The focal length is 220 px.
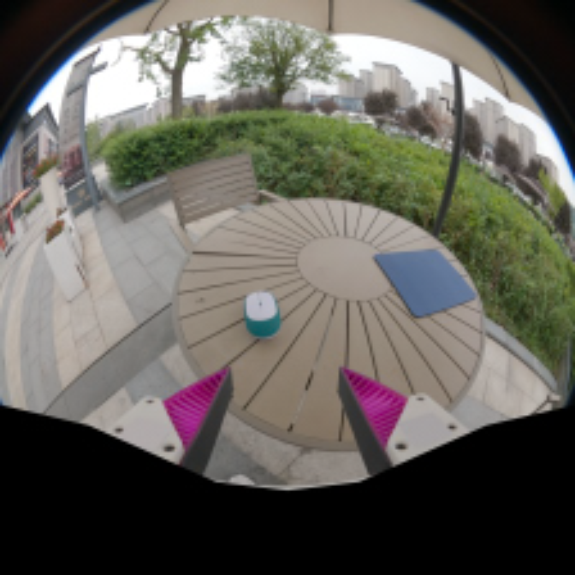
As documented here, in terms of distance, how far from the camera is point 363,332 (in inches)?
14.77

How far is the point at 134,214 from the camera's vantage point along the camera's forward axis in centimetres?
231.1

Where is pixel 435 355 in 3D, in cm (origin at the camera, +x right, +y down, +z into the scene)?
(26.9, 12.6, 33.1)

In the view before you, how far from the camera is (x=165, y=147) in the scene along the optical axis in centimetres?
236.0

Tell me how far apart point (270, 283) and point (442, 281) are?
43.0 cm

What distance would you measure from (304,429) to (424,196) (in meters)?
1.758

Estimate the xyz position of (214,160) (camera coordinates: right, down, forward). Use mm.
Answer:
(-376, -645, 973)

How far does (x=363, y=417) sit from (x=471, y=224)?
6.089ft

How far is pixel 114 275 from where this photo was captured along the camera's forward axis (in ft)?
5.151

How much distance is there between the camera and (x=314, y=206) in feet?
2.435

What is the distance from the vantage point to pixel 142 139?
1989mm

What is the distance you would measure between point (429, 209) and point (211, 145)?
10.313ft

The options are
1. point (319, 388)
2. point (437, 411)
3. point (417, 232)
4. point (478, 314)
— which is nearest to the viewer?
point (437, 411)

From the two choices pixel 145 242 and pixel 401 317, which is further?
pixel 145 242

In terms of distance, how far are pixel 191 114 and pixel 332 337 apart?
15.182ft

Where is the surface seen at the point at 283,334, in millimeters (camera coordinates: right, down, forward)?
(-7, 81, 370)

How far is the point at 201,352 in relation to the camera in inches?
13.27

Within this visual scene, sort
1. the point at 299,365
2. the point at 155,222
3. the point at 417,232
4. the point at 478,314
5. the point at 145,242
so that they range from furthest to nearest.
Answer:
1. the point at 155,222
2. the point at 145,242
3. the point at 417,232
4. the point at 478,314
5. the point at 299,365

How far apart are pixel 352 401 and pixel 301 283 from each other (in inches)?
14.10

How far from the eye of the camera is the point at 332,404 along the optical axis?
0.282m

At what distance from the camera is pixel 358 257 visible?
533 mm

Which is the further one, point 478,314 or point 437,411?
point 478,314
